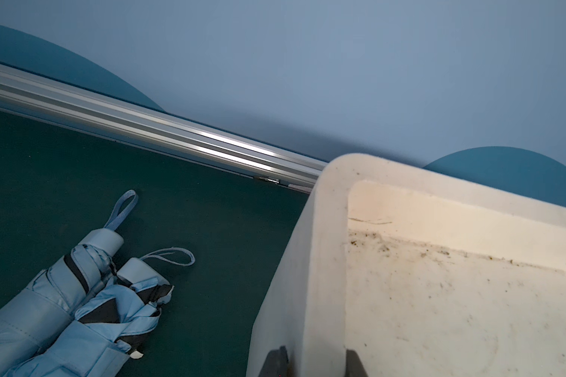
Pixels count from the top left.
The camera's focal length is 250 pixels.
how far from the umbrellas @ (35,312) are the gripper tips right now
(in cm) Round it. Answer in JSON.
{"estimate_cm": 29}
